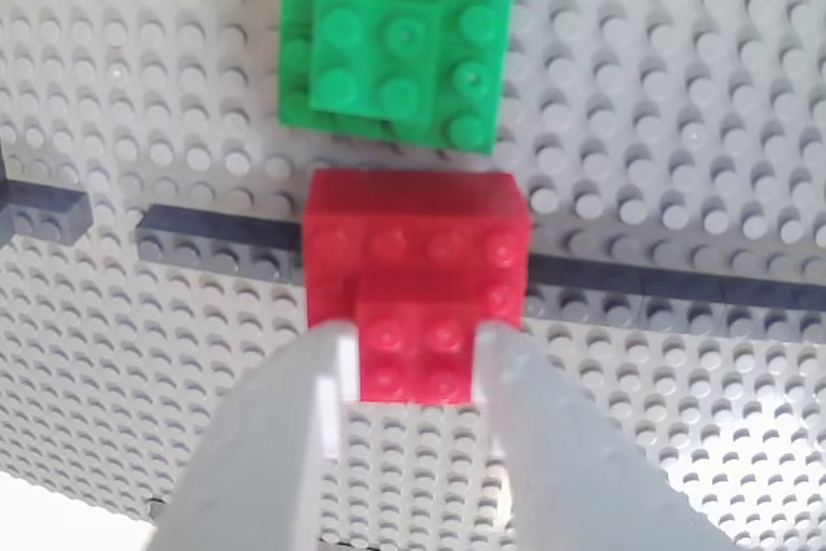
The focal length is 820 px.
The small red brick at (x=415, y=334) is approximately 3cm in width.
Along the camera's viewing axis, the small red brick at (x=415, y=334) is 12cm out.
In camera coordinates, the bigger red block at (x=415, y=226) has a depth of 12cm.
